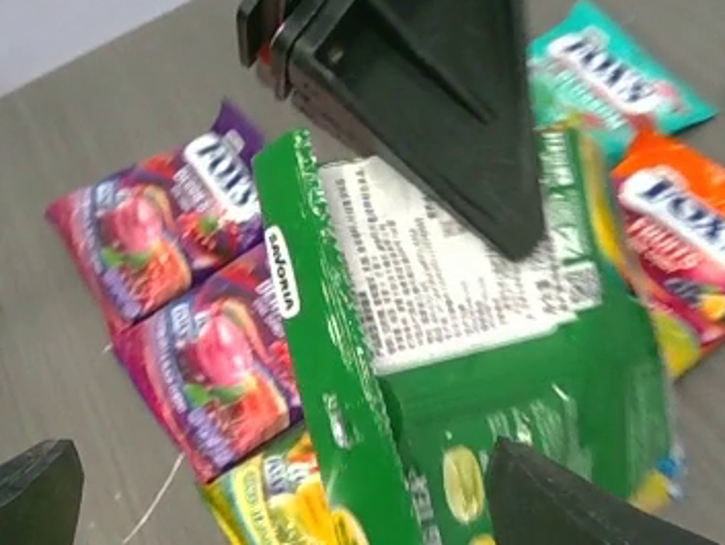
### Point (x=346, y=85) and point (x=627, y=408): which is further from the camera?
point (x=627, y=408)

### Point (x=504, y=474) and point (x=391, y=243): which is further from the camera?
point (x=391, y=243)

### Point (x=459, y=506) and point (x=658, y=116): which is further from the camera?
point (x=658, y=116)

### how far is it point (x=87, y=253) to point (x=504, y=474)
[cm]
48.8 cm

### Need depth of point (x=87, y=253) from the camera. [cm]
57.0 cm

### What's the straight distance from point (x=627, y=408) over to point (x=658, y=116) (cm)?
36.6 cm

### Length of the straight line joining point (x=346, y=85) and point (x=459, y=506) (cm)?
11.0 cm

